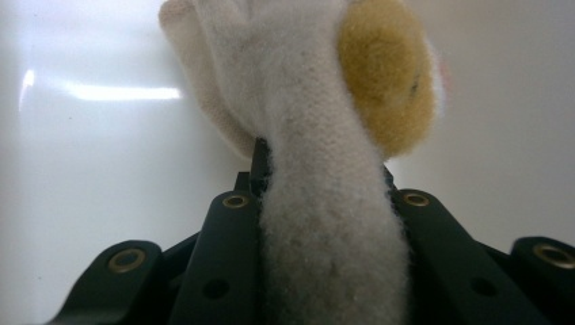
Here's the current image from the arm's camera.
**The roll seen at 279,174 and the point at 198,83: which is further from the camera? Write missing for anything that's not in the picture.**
missing

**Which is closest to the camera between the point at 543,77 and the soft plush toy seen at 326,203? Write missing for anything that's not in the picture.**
the soft plush toy seen at 326,203

